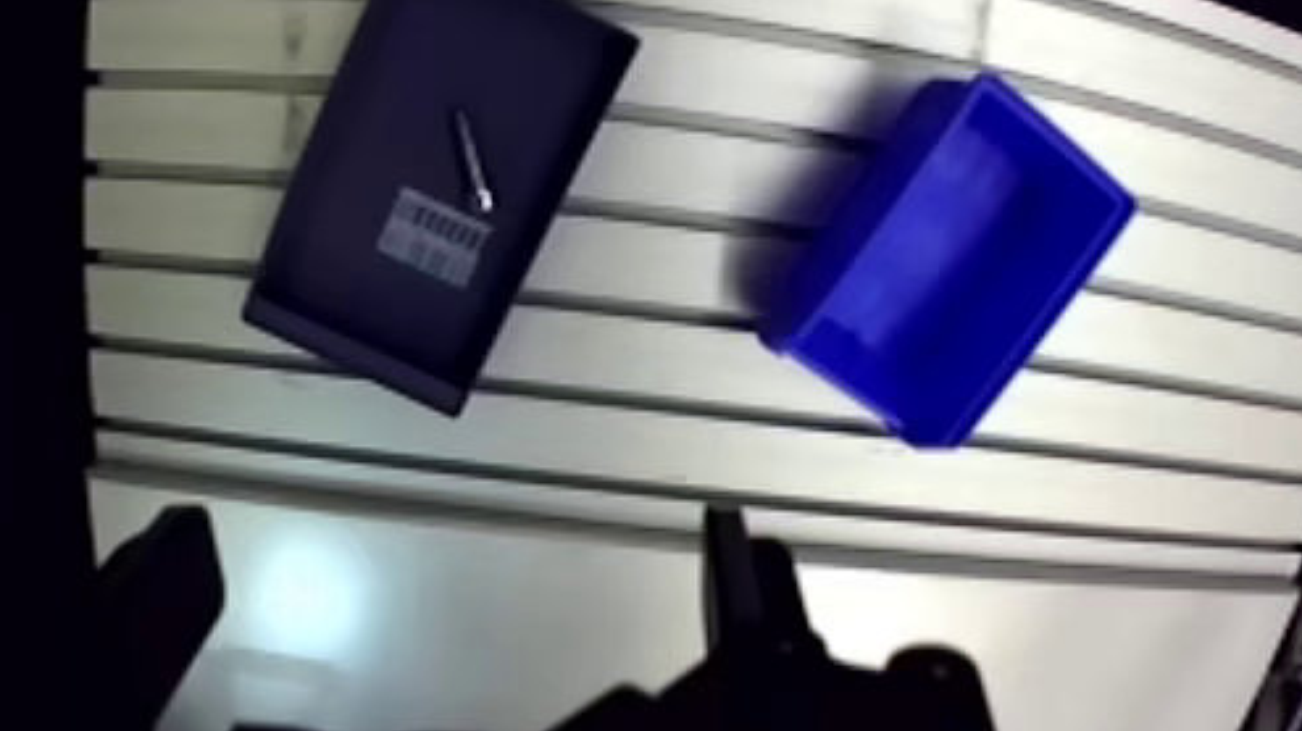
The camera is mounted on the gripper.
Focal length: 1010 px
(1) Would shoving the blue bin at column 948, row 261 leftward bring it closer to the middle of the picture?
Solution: Yes.
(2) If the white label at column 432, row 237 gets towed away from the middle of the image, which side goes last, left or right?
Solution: Right.
